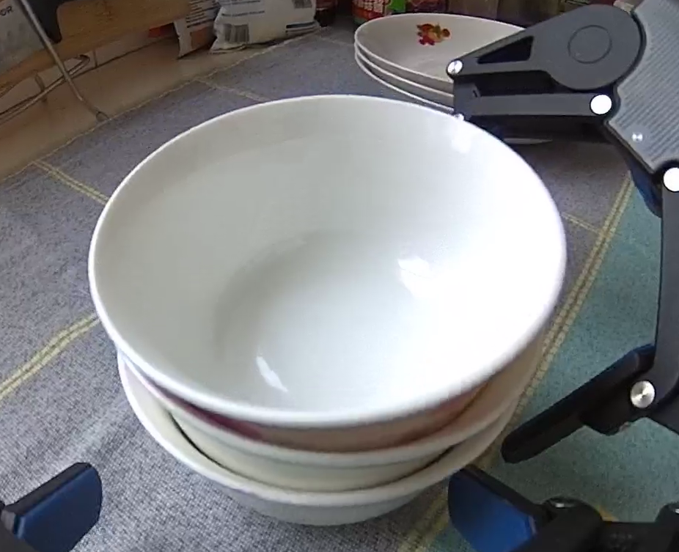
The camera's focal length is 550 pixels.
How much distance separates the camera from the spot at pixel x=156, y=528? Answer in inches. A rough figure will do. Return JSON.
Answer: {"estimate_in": 6}
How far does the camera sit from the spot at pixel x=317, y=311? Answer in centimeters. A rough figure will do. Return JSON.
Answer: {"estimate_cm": 16}
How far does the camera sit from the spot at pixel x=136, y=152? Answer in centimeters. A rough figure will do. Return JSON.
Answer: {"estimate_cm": 32}
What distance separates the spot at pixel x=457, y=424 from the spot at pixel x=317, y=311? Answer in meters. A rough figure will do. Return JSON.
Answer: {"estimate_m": 0.07}
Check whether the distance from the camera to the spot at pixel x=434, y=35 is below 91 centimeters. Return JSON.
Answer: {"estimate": true}
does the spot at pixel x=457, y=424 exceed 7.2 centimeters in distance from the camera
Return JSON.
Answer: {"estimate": true}
